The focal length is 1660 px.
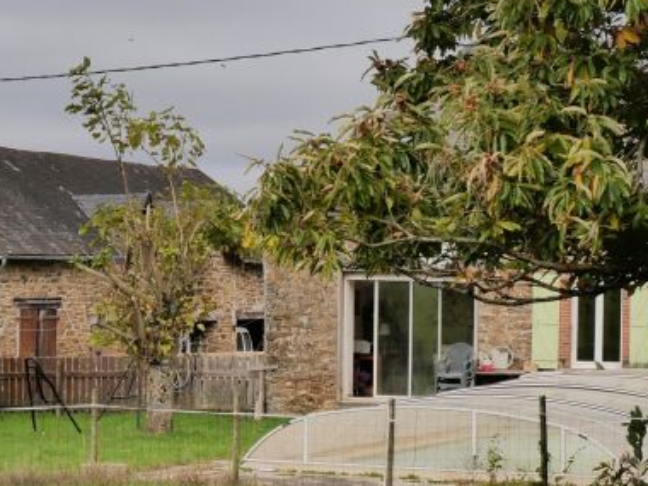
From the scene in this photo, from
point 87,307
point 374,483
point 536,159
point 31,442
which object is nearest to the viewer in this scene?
point 536,159

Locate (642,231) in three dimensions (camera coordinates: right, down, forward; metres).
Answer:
(2.43, -0.09, 13.03)

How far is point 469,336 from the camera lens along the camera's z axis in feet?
95.9

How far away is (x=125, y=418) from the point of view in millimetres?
31144

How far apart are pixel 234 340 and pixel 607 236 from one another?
3111 centimetres

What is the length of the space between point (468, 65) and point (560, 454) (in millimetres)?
7089

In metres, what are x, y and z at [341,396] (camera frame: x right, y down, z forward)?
(0.31, 2.74, 29.77)

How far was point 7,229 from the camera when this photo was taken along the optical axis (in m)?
38.0

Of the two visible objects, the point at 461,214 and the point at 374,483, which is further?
the point at 374,483

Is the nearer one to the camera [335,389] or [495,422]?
[495,422]

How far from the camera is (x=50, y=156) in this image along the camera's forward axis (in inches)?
1862

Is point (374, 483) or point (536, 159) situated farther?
point (374, 483)

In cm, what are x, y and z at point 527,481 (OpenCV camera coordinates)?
(211, 249, 1766)

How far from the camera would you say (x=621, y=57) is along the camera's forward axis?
1170 centimetres

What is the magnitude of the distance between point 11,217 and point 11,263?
87.0 inches

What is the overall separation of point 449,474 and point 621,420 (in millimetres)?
2067

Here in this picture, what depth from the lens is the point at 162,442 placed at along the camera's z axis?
25349 mm

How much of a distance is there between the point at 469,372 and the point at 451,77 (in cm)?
1601

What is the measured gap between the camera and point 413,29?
1422 centimetres

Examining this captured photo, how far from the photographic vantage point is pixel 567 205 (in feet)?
34.3

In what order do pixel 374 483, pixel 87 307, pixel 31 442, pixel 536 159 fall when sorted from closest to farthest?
pixel 536 159, pixel 374 483, pixel 31 442, pixel 87 307

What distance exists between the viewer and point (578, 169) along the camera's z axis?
10.5 m

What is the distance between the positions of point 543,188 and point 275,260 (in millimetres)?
2164
